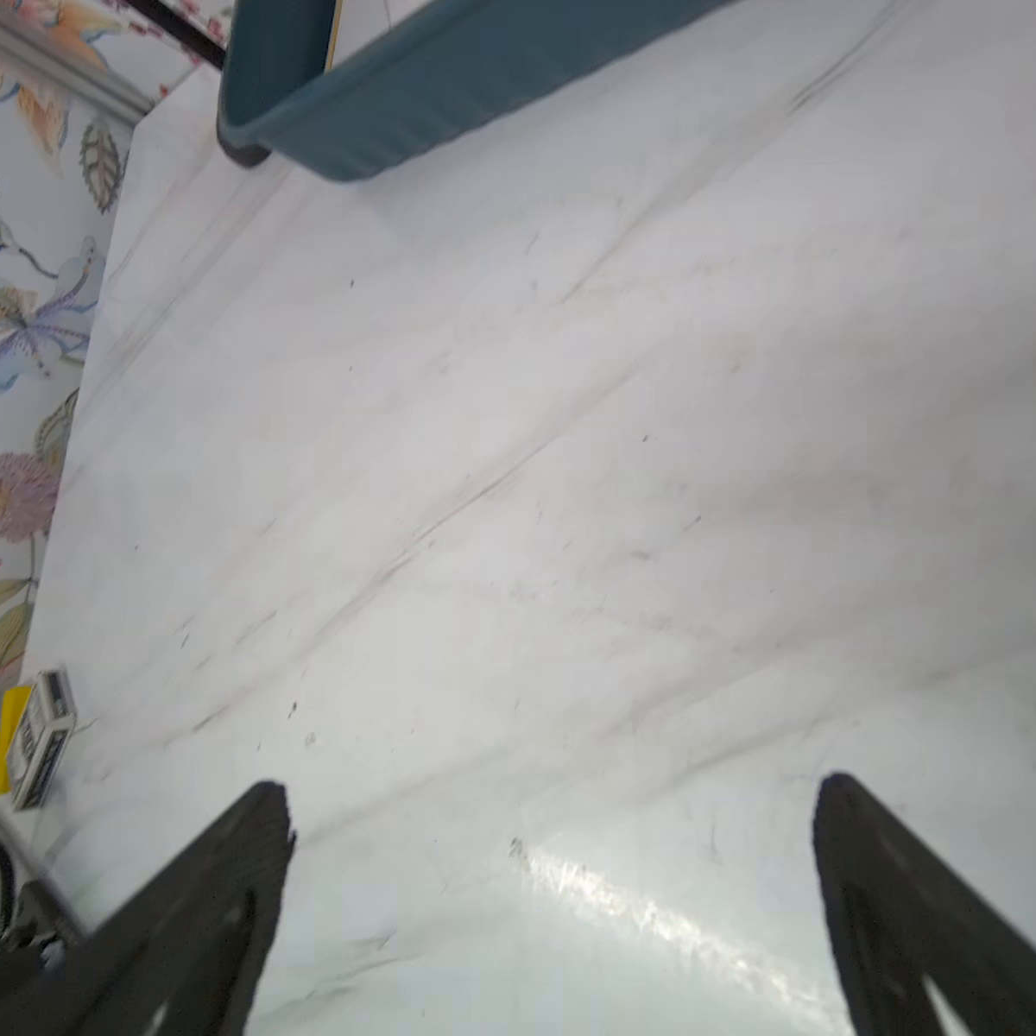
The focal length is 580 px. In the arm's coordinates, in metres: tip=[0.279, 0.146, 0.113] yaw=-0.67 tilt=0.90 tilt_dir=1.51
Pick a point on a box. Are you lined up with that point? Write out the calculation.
Box: pixel (418, 97)
Going straight down, the gripper lands at: (750, 746)
Error right in the picture ~ -0.126 m
Error up in the picture ~ 0.268 m
Picture right, in the arm's axes = (cos(yaw), sin(yaw)) = (cos(-0.67), sin(-0.67)) = (0.784, -0.621)
Picture up, in the arm's axes = (-sin(yaw), cos(yaw)) = (0.621, 0.784)
Move = error right * picture right + error up * picture up = -0.126 * (0.784, -0.621) + 0.268 * (0.621, 0.784) = (0.068, 0.288) m
Goal = tip + move = (0.279, 0.146) + (0.068, 0.288) = (0.347, 0.434) m
Distance to move = sqrt(0.068**2 + 0.288**2) = 0.296 m
Lined up (within 0.02 m)? 0.296 >= 0.02, so no
